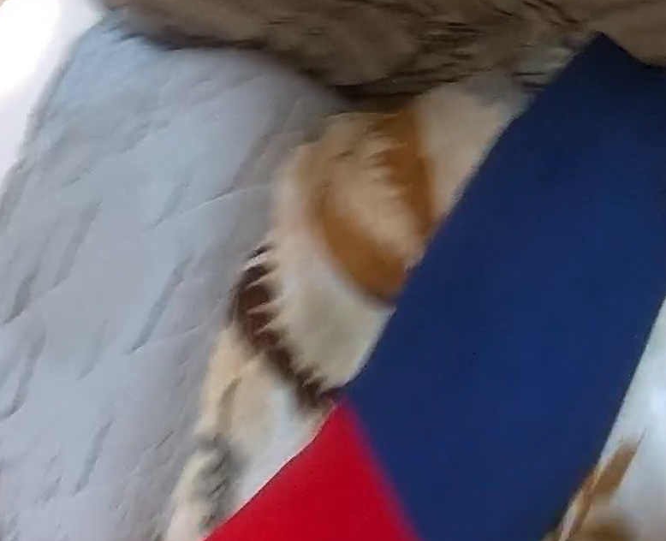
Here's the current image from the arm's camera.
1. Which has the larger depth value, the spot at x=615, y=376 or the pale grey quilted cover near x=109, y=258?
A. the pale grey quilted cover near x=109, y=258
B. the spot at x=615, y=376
A
